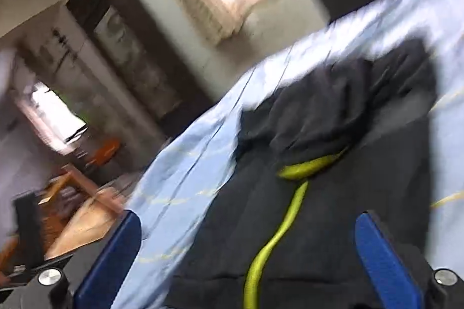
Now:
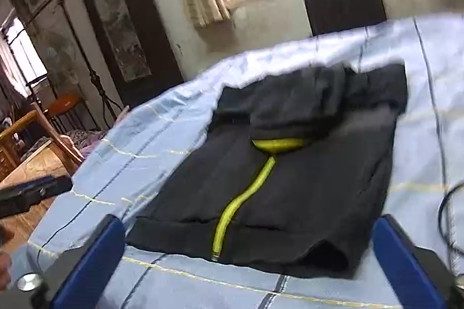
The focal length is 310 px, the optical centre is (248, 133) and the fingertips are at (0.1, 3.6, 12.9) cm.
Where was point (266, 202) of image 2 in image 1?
[299, 247]
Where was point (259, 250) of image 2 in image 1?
[297, 307]
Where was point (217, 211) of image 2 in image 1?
[247, 264]
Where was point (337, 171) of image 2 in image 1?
[373, 192]
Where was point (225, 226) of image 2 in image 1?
[256, 281]
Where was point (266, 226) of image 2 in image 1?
[301, 278]
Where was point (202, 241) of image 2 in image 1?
[234, 300]
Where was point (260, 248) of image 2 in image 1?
[297, 305]
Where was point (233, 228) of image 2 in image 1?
[265, 282]
